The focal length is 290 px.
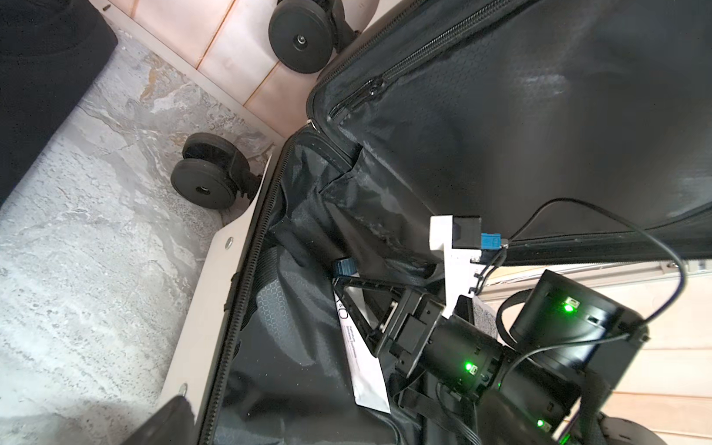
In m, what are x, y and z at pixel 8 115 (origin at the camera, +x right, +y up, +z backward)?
(-0.242, 0.070, -0.190)

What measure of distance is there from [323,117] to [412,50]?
8.9 centimetres

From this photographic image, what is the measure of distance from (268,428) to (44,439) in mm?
147

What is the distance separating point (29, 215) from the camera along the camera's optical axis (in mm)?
192

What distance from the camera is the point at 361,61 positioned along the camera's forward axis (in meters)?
0.22

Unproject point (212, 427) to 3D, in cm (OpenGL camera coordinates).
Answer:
(-6.9, -9.3, -13.1)

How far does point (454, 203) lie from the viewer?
1.209 ft

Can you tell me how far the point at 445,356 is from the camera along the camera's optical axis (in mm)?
252

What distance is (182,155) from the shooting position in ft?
0.94

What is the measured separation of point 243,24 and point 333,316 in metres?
0.32

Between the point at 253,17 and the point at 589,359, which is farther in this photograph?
the point at 253,17

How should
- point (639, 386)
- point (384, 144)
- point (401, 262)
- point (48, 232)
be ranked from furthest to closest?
point (639, 386), point (401, 262), point (384, 144), point (48, 232)

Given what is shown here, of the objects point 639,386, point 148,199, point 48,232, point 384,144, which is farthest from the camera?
point 639,386

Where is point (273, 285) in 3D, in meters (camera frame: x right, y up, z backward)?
(-0.081, -0.058, -0.275)

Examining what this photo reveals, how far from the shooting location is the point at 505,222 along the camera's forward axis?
0.38 metres

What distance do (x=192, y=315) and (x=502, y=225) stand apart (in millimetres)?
359

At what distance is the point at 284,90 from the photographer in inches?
14.70

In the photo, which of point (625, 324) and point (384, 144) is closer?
point (625, 324)

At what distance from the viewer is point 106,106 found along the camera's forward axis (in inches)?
9.82

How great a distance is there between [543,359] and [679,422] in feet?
1.76

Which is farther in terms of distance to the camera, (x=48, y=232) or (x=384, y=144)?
(x=384, y=144)

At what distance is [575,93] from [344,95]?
0.17 metres

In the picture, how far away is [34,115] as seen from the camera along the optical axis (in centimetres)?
20.2
